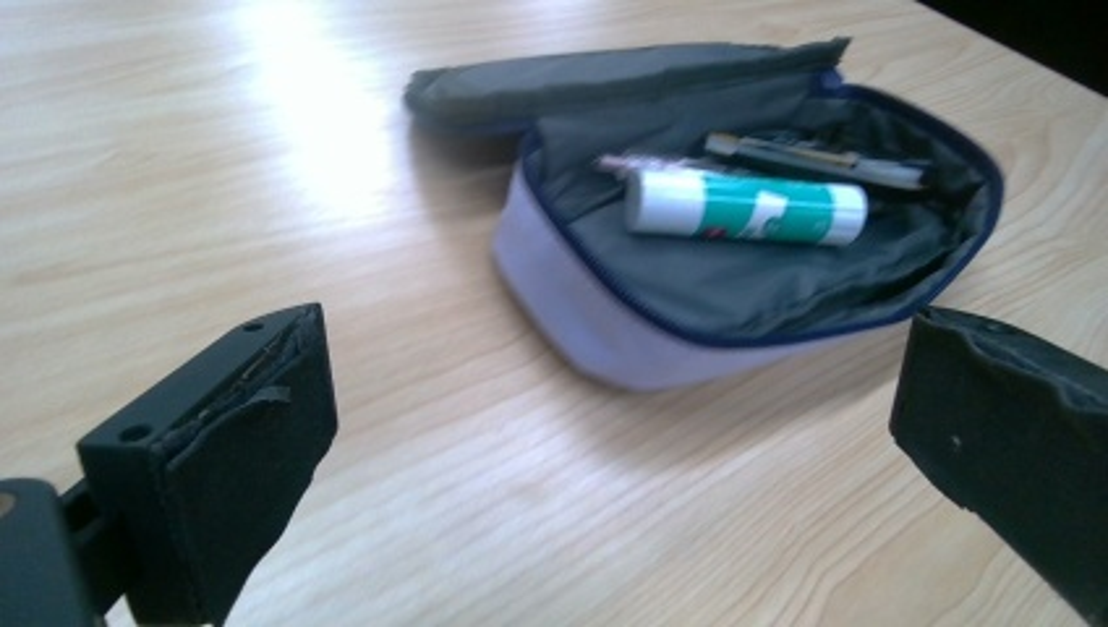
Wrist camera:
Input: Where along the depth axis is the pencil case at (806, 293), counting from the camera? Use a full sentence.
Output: Measured from the camera, the pencil case at (806, 293) is 21.7 cm away.
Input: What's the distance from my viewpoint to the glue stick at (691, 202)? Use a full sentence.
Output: The glue stick at (691, 202) sits 22.5 cm from the camera.
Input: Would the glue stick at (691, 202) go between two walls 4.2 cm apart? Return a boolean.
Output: true
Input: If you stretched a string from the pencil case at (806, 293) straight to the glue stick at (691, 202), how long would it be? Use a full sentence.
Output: Going straight from the pencil case at (806, 293) to the glue stick at (691, 202) covers 5.7 cm.
